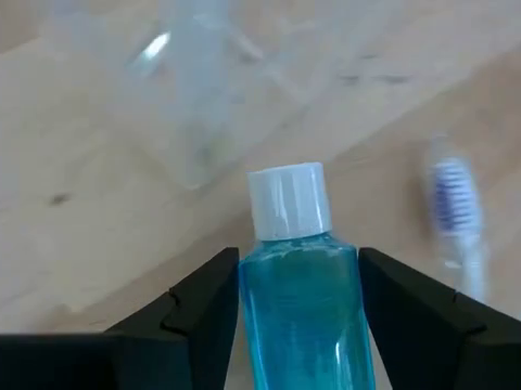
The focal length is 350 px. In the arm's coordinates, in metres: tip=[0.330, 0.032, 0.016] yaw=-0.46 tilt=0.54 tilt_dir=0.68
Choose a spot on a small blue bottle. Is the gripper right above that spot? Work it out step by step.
Small blue bottle: pixel (295, 298)
Where the gripper would land: (298, 259)
Offset right in the picture ≈ -0.005 m
Offset up in the picture ≈ -0.010 m
Picture right, in the arm's axes = (cos(yaw), sin(yaw)) = (cos(-0.46), sin(-0.46)) = (0.896, -0.444)
Picture up, in the arm's axes = (-sin(yaw), cos(yaw)) = (0.444, 0.896)
Move = offset right · picture right + offset up · picture up = -0.005 · (0.896, -0.444) + (-0.010) · (0.444, 0.896) = (-0.009, -0.007) m
Target = tip + move = (0.330, 0.032) + (-0.009, -0.007) = (0.321, 0.025) m
Length of the move = √((-0.009)² + (-0.007)²) = 0.011 m
Lined up (within 0.02 m)? 0.011 < 0.02, so yes
